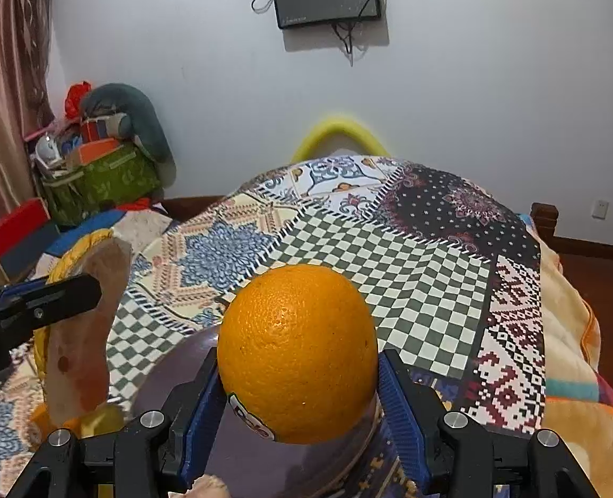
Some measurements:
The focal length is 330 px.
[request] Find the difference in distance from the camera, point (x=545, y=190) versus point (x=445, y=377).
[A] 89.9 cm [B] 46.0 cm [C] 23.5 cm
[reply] A
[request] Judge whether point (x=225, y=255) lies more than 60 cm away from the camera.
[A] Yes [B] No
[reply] B
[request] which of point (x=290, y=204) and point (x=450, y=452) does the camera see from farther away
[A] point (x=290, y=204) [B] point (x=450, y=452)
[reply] A
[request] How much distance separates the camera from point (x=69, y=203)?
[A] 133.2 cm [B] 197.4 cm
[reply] A
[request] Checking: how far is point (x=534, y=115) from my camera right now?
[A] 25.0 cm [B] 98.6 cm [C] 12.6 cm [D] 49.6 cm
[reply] B
